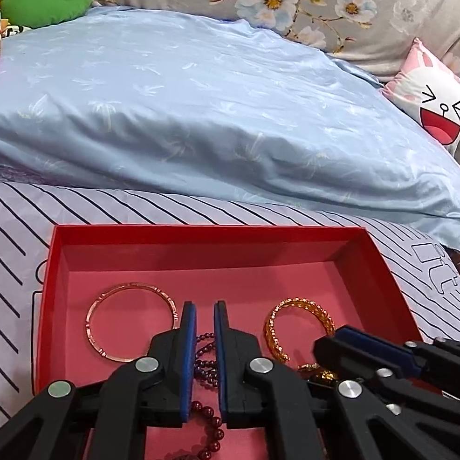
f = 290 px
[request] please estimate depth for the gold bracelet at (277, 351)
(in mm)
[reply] About 181 millimetres.
